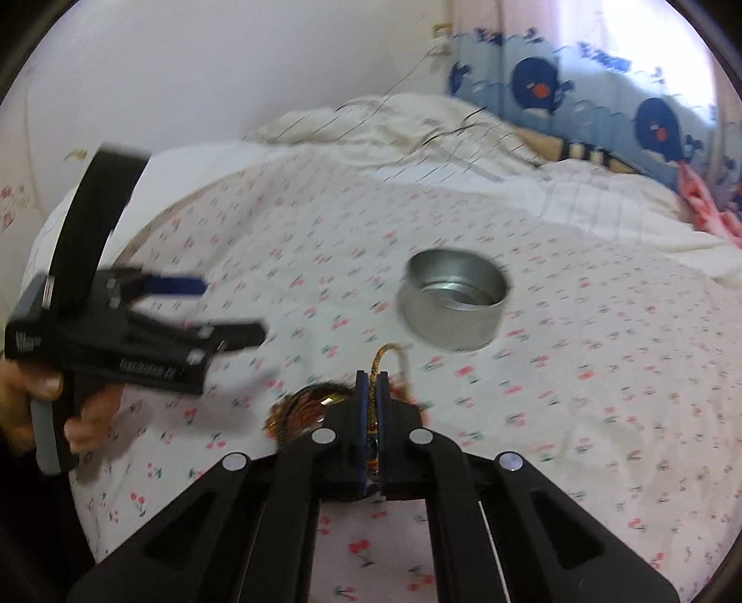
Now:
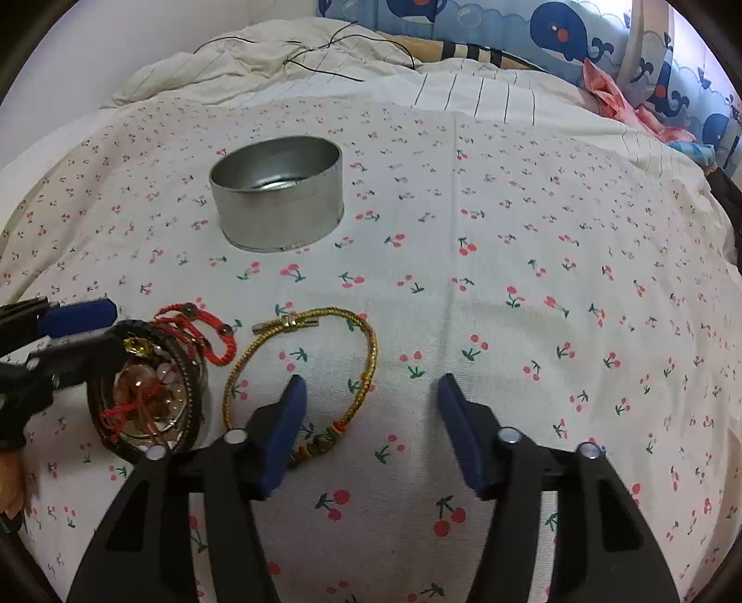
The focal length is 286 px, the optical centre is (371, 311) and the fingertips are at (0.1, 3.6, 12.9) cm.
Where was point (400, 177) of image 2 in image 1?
[540, 301]
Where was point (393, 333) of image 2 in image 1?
[536, 430]
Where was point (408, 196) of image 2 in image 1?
[546, 321]
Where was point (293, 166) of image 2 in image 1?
[463, 272]
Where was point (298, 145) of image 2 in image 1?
[471, 259]
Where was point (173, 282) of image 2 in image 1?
[361, 355]
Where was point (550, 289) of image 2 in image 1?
[635, 410]
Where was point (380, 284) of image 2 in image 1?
[529, 395]
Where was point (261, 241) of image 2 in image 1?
[442, 341]
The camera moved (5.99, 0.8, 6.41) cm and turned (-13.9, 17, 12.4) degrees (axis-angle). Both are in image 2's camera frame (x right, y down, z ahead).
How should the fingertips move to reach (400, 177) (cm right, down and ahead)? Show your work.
Match in image 1: (540, 301)
Lens distortion: too large to triangulate
Depth by eye ≈ 23.2 cm
Right of the camera ≈ 2.6 cm
Down from the camera ≈ -11.8 cm
From the fingertips = (right, down, depth) - fingertips = (2.6, -11.8, 23.2) - (0.1, 3.6, 12.9) = (2.5, -15.4, 10.3) cm
Between the fingers? no
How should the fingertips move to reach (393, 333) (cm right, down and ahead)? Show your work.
Match in image 1: (536, 430)
Lens distortion: too large to triangulate
Depth by eye ≈ 14.0 cm
Right of the camera = (x - centre x) · depth / focal length = (393 - 371) · 14.0 / 286 = 1.1 cm
Down from the camera = (y - centre y) · depth / focal length = (333 - 311) · 14.0 / 286 = 1.1 cm
From the fingertips = (right, down, depth) - fingertips = (1.1, 1.1, 14.0) - (0.1, 3.6, 12.9) = (1.0, -2.5, 1.1) cm
Between the fingers? no
